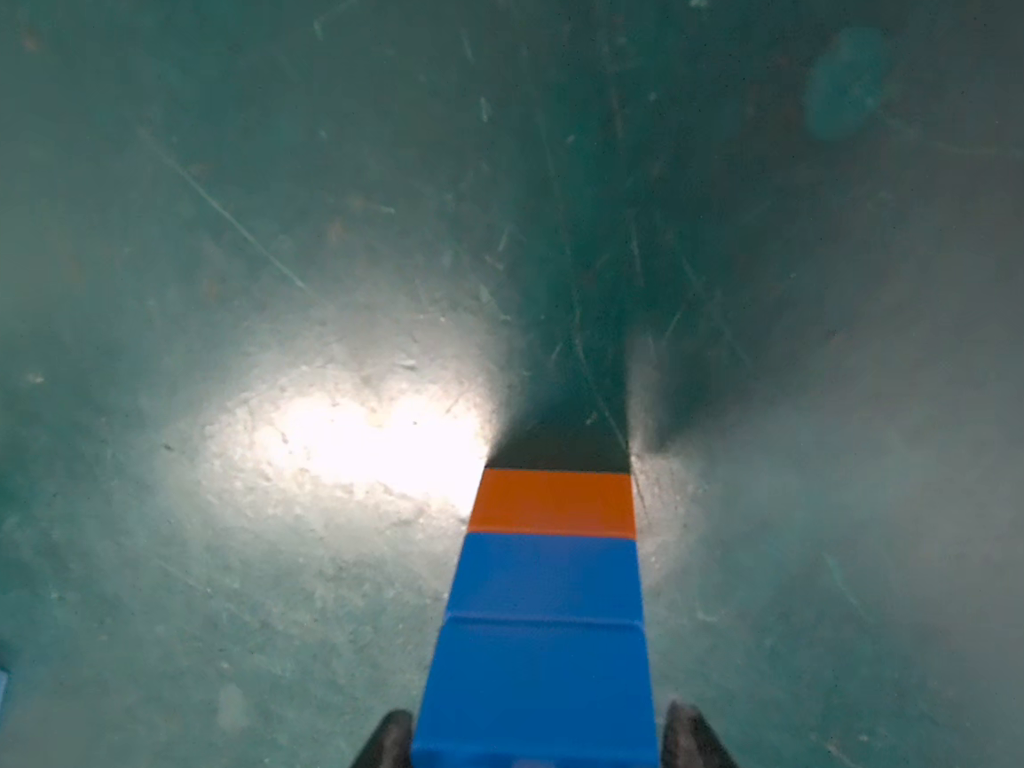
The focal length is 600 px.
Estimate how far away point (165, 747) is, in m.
0.185
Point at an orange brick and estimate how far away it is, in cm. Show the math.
Location: (526, 500)
Opposite edges: (476, 500), (633, 506)
Apparent size = sqrt((633 - 476)^2 + (506 - 500)^2) = 157 px
Real size: about 3.0 cm
Distance from the camera = focal length * real size / apparent size = 600 * 3.0 / 157 = 11.5 cm
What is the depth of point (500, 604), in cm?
9.3
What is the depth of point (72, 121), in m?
0.109
